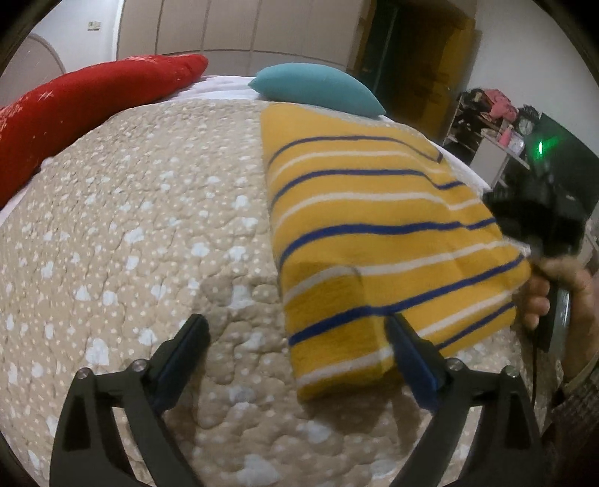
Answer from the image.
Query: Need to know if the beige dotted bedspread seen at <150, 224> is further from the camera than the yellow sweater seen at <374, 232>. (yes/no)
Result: yes
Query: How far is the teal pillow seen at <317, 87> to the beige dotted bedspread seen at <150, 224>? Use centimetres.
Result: The distance is about 61.5 cm.
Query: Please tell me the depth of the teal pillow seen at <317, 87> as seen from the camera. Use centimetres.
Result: Roughly 54.0 cm.
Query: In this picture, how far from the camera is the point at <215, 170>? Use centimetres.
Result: Depth: 22.4 cm.
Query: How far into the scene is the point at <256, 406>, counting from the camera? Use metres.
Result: Maybe 0.086 m.
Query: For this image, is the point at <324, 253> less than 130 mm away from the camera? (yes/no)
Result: yes
